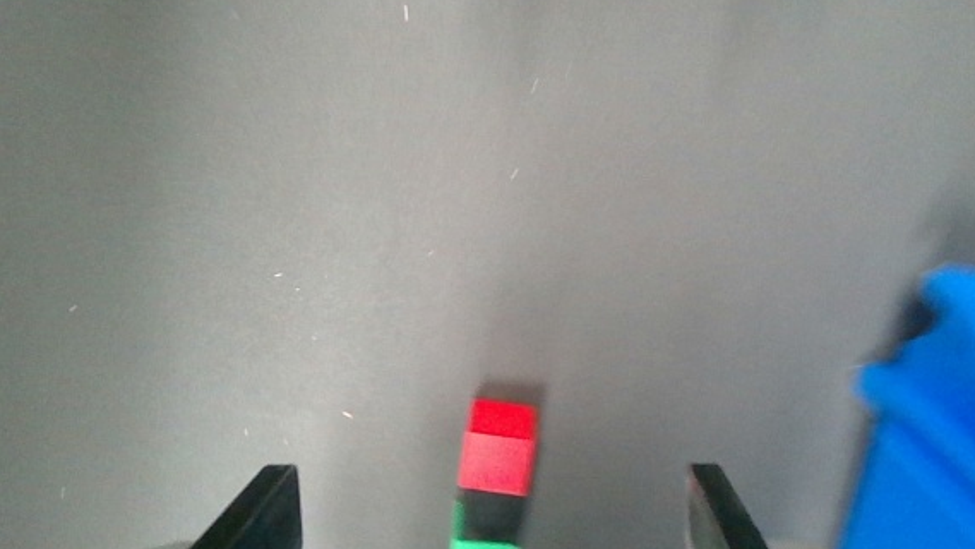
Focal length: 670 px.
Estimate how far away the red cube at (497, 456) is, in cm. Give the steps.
True size: about 4.6 cm
Edge pixels: (493, 491), (505, 403)
Apparent size = sqrt((505 - 493)^2 + (491 - 403)^2) = 89 px
Distance = focal length * true size / apparent size = 670 * 4.6 / 89 = 34.6 cm
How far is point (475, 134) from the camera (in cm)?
32.6
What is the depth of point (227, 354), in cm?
34.8
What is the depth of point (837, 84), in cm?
33.4
